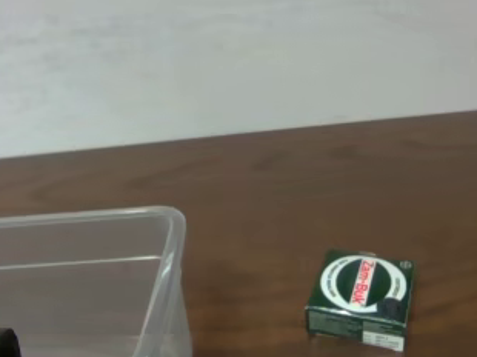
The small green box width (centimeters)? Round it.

Approx. 6 centimeters.

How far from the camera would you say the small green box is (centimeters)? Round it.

Approx. 32 centimeters.

